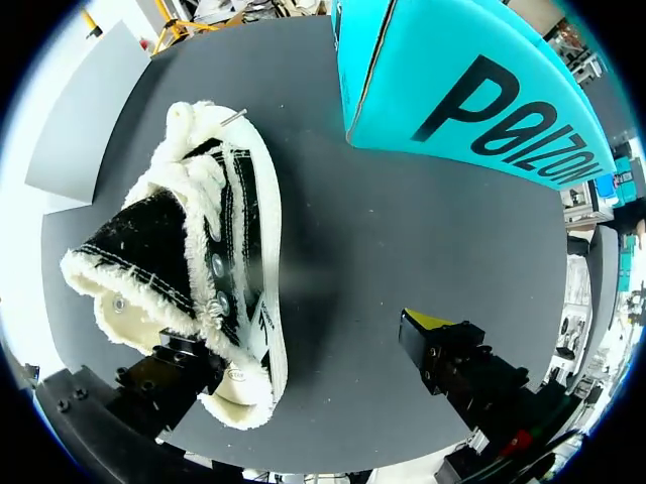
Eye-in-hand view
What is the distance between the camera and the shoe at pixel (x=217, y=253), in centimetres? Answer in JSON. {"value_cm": 8.9}
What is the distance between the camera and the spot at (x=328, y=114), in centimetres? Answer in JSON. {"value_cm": 17.9}
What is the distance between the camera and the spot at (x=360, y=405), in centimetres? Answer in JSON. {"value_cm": 15.9}
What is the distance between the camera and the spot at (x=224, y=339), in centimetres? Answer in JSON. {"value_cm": 7.5}
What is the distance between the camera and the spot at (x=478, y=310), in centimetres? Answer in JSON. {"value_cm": 17.1}
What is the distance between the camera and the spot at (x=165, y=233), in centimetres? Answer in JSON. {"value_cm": 7.1}
